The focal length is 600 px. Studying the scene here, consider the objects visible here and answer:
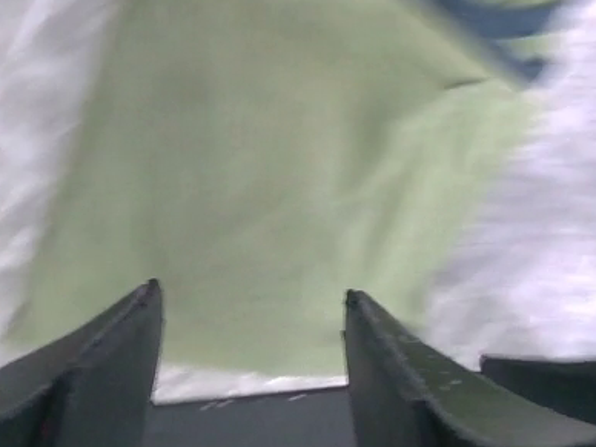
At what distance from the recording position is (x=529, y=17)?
333 millimetres

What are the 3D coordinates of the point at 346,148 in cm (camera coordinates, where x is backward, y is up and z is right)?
(-31.7, 3.9, 2.5)

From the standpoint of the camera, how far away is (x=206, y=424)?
0.365m

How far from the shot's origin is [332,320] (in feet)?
1.232

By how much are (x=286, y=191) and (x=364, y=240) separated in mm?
68

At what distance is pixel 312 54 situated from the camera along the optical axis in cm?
28.1

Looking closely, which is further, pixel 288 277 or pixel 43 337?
pixel 288 277

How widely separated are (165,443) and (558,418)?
1.039ft

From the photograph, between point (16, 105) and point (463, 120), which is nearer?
point (16, 105)

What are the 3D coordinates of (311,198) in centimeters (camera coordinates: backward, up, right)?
(-32.2, 1.3, 0.7)

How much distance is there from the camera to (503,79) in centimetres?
34.5

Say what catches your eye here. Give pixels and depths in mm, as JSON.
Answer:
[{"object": "green cloth", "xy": [264, 149], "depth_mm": 294}]

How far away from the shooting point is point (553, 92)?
370 millimetres

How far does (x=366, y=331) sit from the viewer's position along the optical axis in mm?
117

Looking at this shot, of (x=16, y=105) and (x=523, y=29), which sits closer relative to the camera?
(x=16, y=105)

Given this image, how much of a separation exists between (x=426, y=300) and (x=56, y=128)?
0.872 ft

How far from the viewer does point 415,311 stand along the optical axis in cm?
41.0

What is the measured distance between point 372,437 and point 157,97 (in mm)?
189
